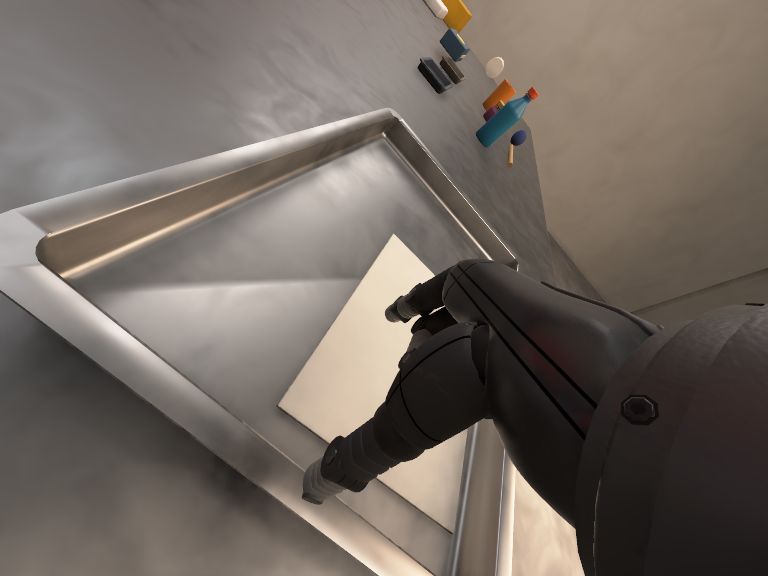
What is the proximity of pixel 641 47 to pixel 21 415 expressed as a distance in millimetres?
4775

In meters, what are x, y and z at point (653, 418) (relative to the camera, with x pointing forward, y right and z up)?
(0.035, 0.033, -0.016)

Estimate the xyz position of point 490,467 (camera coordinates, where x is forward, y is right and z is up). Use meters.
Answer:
(0.234, 0.086, -0.145)

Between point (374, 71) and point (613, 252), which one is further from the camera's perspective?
point (613, 252)

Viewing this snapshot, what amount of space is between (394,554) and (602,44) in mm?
4635

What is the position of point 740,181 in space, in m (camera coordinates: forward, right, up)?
(3.365, 4.151, 1.240)

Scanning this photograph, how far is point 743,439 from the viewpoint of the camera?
2.7 centimetres

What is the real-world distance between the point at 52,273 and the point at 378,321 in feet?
0.625

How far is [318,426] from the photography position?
7.09 inches

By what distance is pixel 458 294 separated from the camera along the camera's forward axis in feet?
0.322

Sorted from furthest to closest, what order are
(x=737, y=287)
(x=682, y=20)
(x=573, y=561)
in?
(x=737, y=287)
(x=682, y=20)
(x=573, y=561)

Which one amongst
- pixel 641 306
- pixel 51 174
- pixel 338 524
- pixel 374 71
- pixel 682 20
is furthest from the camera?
pixel 641 306

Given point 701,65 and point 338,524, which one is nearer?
point 338,524

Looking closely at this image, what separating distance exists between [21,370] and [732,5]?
4.979 meters

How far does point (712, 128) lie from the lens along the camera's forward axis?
3.183m

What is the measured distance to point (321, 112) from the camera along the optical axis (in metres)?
0.365

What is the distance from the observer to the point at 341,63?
472 millimetres

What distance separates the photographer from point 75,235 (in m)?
0.126

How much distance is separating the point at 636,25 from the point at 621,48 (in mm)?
186

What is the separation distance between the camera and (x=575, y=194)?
400.8 cm

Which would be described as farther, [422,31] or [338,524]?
[422,31]

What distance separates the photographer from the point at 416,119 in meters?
0.584

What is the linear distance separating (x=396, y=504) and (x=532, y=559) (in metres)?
0.169
